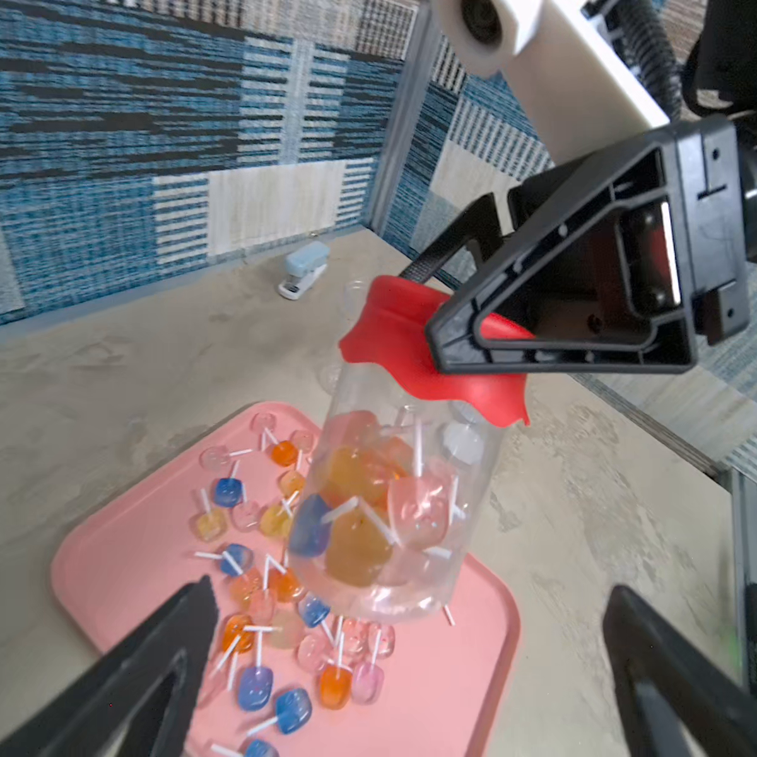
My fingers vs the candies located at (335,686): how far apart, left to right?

Roughly 0.050 m to the left.

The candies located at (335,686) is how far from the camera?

That's 0.284 m.

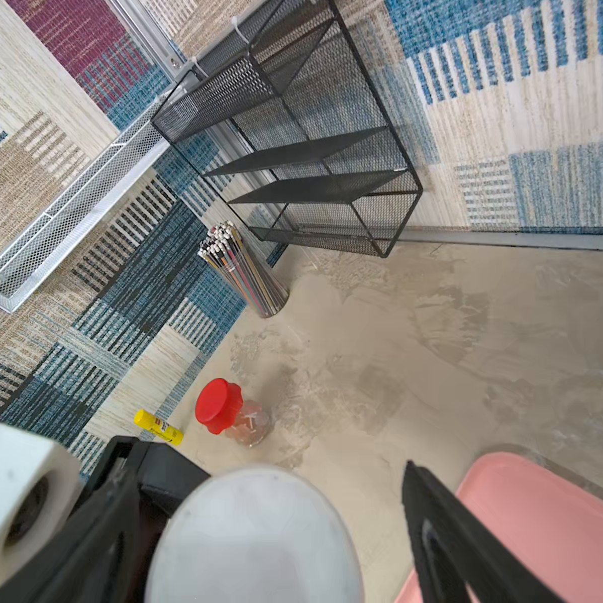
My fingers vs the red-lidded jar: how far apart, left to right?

Roughly 0.078 m to the left.

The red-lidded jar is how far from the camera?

That's 0.472 m.

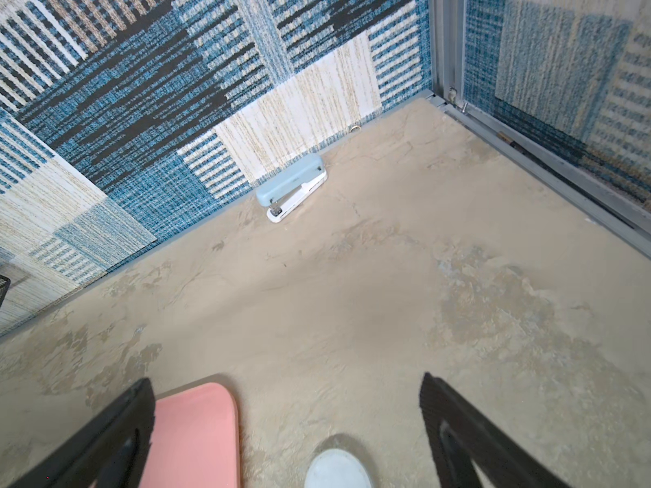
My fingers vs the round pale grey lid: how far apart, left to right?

Roughly 0.038 m to the right.

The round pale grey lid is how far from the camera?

That's 0.214 m.

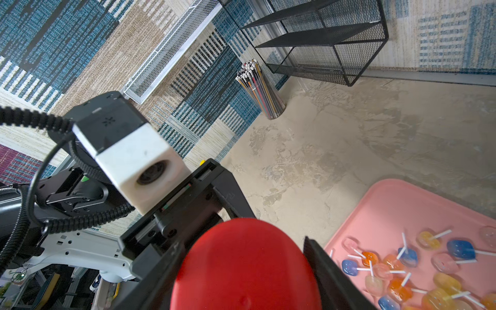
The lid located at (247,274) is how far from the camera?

That's 0.079 m.

